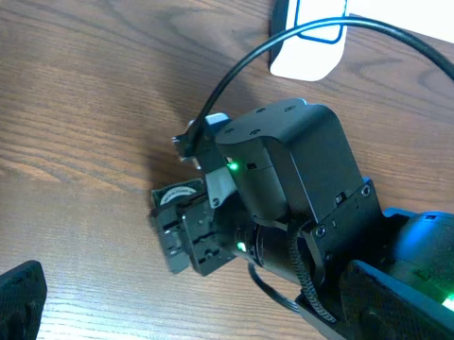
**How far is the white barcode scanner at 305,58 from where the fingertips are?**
about 40.2 cm

